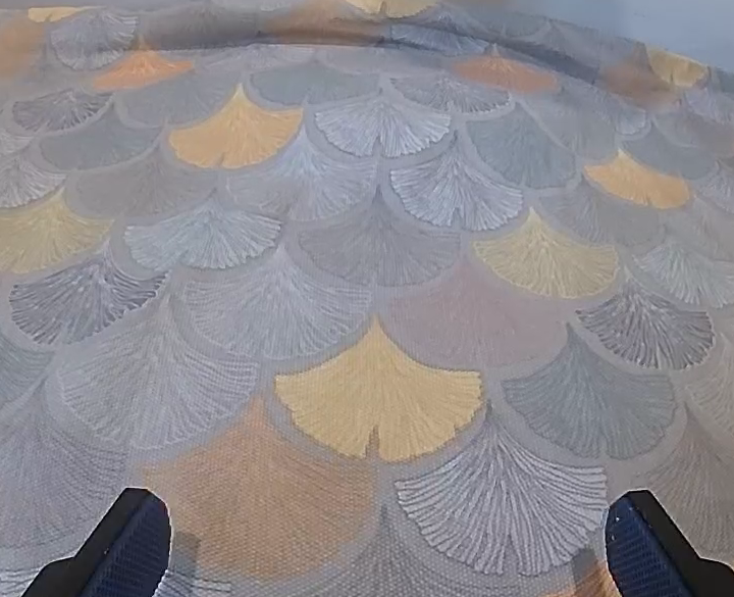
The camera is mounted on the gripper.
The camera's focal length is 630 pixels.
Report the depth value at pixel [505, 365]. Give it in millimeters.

Roughly 183 mm.

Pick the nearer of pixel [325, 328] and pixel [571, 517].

Pixel [571, 517].

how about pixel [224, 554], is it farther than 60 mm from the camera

Yes.

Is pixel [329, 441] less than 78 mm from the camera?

No.

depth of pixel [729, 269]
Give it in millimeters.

Roughly 234 mm.

